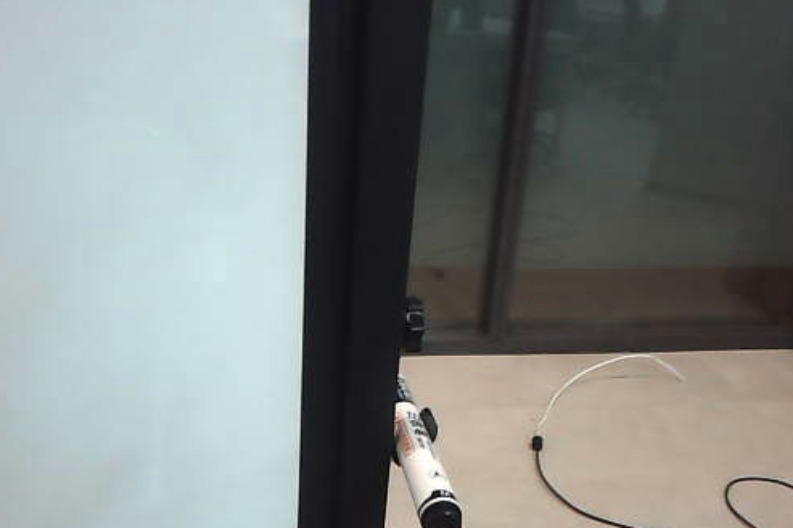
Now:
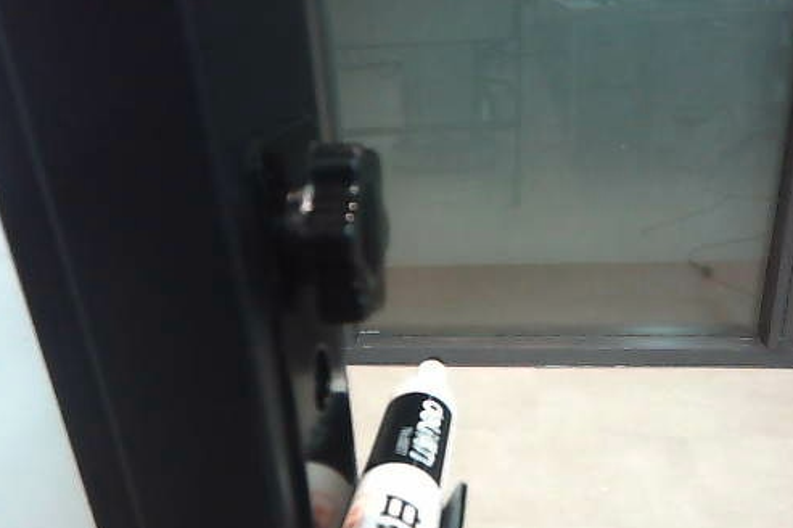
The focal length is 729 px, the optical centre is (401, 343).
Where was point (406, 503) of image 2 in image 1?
[413, 413]
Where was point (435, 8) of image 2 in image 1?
hidden
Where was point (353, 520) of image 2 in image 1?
[398, 419]
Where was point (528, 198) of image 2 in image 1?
hidden
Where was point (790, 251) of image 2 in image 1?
[503, 259]
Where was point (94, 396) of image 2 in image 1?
[339, 377]
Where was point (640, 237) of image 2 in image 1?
hidden
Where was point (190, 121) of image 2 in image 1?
[400, 301]
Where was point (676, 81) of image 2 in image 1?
hidden
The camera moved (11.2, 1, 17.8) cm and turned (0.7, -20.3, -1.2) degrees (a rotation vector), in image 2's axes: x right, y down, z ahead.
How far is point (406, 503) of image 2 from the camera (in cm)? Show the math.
In image 1: (413, 413)
Lens distortion: small
Corrected for the turn = (413, 413) rotated by (-0.7, 20.3, 1.2) degrees = (683, 431)
Shift in x = 683 − 406 = 277 px
Pixels from centre = 683 − 401 = 282 px
Depth = (focal length × move right − pixels from centre × move ahead) ÷ shift = (729 × 11.2 − 282 × 17.8) ÷ 277 = (8164.8 − 5019.6) ÷ 277 = 3145.2 ÷ 277 = 11.4 cm
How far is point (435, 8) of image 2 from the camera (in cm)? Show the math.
In image 1: hidden, so can't triangulate
Depth by eye ≈ 155.5 cm
